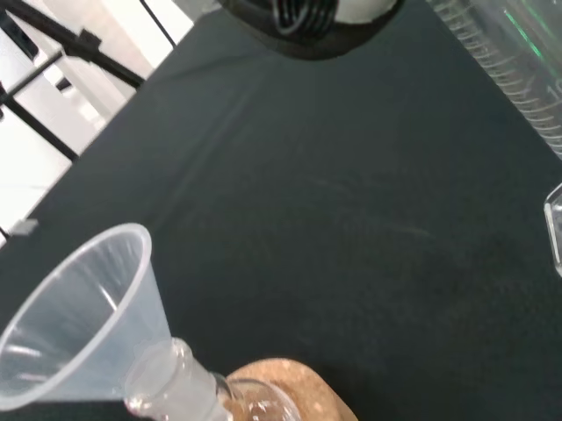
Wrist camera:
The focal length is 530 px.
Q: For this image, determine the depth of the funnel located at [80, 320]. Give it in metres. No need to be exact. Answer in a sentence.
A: From where the picture was taken, the funnel located at [80, 320] is about 0.18 m away.
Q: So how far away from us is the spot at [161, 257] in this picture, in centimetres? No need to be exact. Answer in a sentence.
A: From the viewpoint of this photo, the spot at [161, 257] is 41 cm away.
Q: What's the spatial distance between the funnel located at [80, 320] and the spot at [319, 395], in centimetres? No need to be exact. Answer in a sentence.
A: The real-world distance between the funnel located at [80, 320] and the spot at [319, 395] is approximately 10 cm.
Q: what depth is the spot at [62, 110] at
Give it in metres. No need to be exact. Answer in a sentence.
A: The depth of the spot at [62, 110] is 2.46 m.
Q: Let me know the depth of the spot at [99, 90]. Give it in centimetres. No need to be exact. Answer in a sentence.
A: Looking through the camera, the spot at [99, 90] is about 280 cm away.
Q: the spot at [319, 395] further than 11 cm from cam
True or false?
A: true
